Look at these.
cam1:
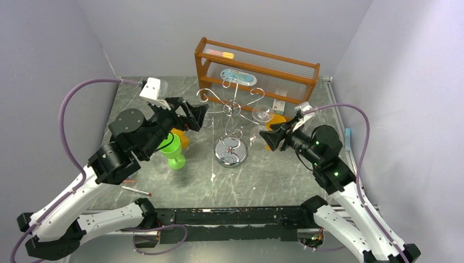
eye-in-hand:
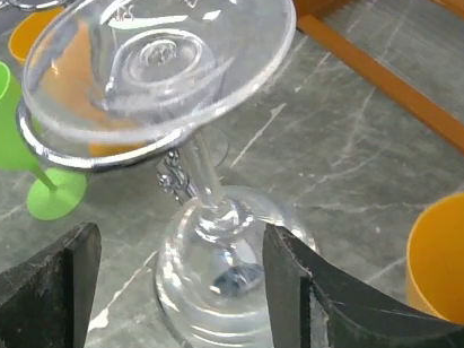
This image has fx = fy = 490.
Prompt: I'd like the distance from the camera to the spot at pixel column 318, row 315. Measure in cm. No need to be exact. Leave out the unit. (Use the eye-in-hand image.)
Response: 8

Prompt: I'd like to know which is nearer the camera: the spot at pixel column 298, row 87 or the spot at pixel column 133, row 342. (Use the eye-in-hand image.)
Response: spot at pixel column 133, row 342

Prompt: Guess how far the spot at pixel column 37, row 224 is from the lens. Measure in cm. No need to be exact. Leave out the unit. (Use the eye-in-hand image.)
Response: 53

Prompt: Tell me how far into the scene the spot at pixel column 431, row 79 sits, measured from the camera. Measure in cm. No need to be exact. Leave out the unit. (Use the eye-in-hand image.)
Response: 53

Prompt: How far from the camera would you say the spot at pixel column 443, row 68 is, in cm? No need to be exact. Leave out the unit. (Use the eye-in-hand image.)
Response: 53

